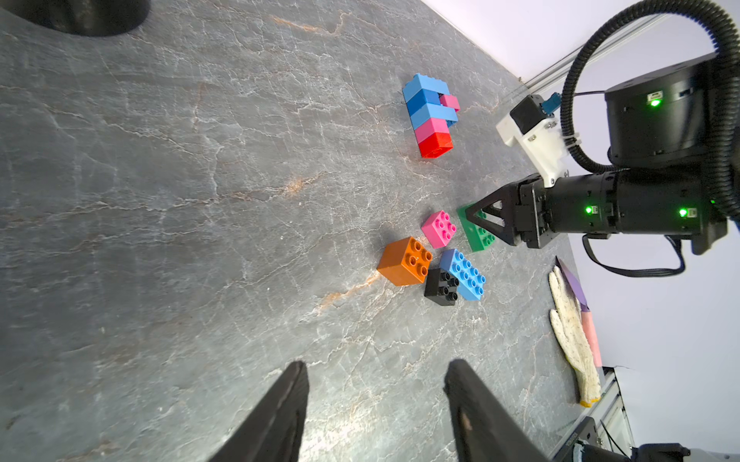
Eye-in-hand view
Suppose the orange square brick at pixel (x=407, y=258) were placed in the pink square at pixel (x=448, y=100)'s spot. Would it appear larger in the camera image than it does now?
no
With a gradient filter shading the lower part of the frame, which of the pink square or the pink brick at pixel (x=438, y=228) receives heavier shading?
the pink brick
